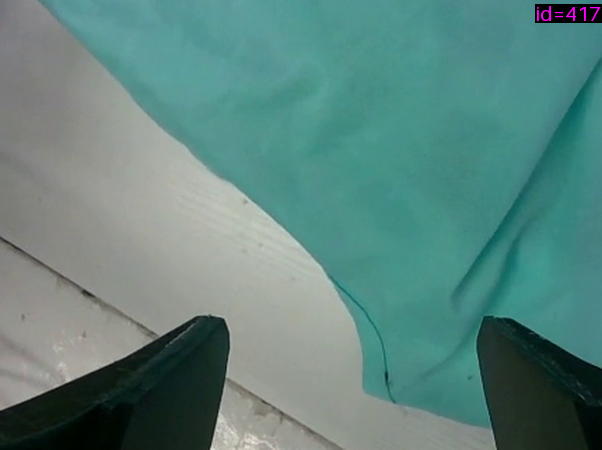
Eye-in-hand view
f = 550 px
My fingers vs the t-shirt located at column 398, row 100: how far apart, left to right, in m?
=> 0.018 meters to the right
